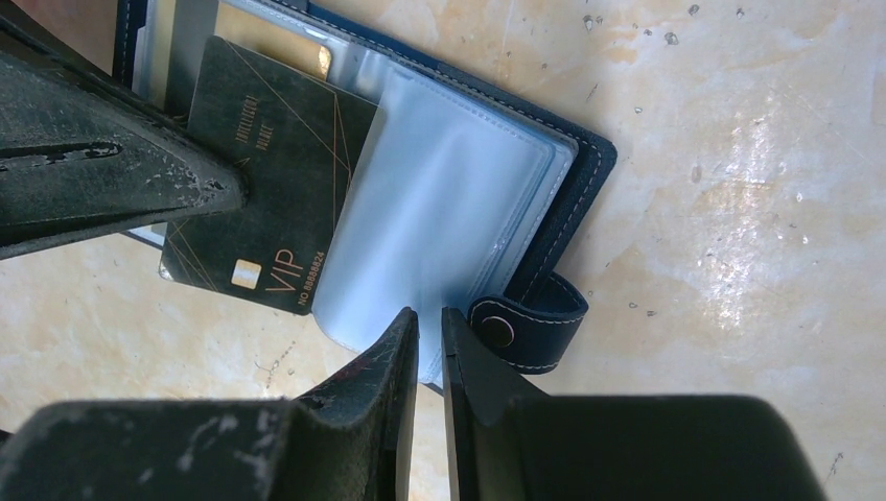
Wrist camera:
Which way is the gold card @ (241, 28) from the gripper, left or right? Left.
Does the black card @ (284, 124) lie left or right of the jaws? Left.
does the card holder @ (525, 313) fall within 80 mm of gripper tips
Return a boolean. True
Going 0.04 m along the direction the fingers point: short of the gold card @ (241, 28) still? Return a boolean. True
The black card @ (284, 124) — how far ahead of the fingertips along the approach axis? Approximately 0.039 m.
